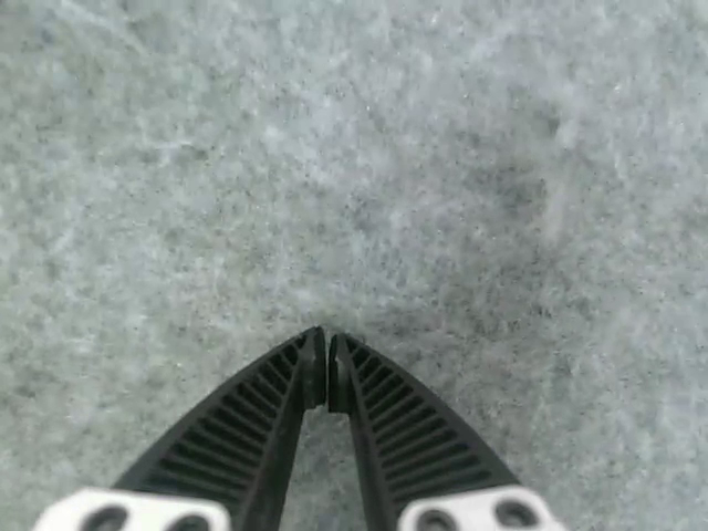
Tell me the distance from the viewpoint to point (x=85, y=475).
That's 12.2 cm.
Point (x=616, y=86) is further than point (x=156, y=281) by how much?
Roughly 3.9 cm.
depth from camera for point (x=688, y=157)
17.4 cm.
Could you figure out which of point (x=216, y=512) and point (x=337, y=263) is farther away?
I think point (x=337, y=263).
Please tell me the depth of point (x=135, y=314) as seen from the camera.
The depth is 13.0 cm.
I'm wondering how far point (x=688, y=157) is from point (x=85, y=475).
Close to 20.8 cm.
